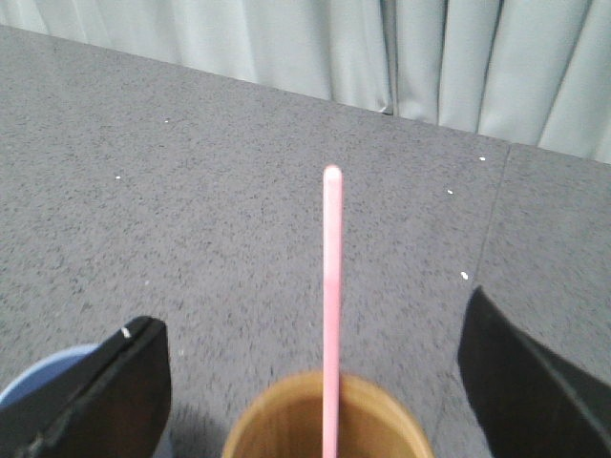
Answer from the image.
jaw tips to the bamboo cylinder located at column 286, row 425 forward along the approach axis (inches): 3
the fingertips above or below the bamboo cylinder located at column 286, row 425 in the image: above
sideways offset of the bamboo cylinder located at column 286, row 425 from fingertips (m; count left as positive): 0.01
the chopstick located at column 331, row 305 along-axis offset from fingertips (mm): 72
